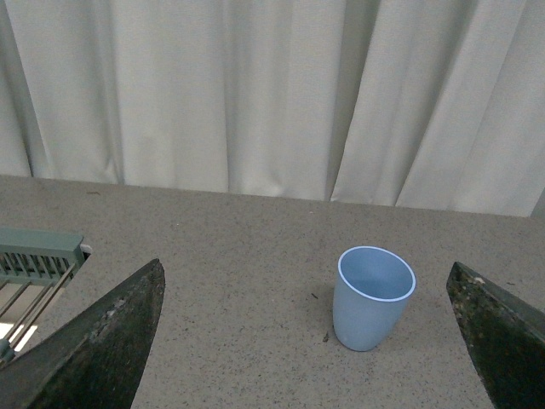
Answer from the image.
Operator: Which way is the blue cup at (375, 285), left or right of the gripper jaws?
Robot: Right
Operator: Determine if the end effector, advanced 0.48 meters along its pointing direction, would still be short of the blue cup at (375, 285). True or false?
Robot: False
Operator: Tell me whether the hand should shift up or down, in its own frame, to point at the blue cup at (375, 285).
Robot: Down
